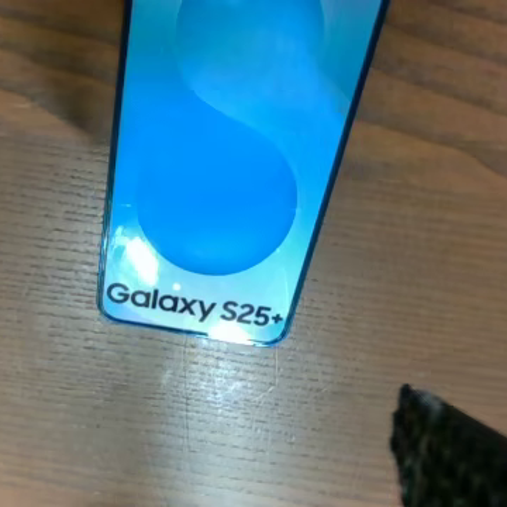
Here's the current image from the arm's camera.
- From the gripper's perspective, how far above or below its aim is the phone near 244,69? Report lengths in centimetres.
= 6.1 up
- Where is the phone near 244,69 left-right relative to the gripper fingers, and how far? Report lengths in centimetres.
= 1.8 right
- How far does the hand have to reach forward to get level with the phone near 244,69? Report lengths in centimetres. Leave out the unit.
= 7.8
